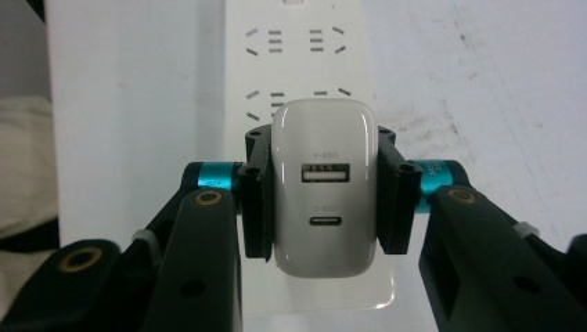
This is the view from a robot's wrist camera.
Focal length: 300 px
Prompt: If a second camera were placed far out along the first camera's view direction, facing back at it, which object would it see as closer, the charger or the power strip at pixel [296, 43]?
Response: the power strip

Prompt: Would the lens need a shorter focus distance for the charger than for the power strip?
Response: yes

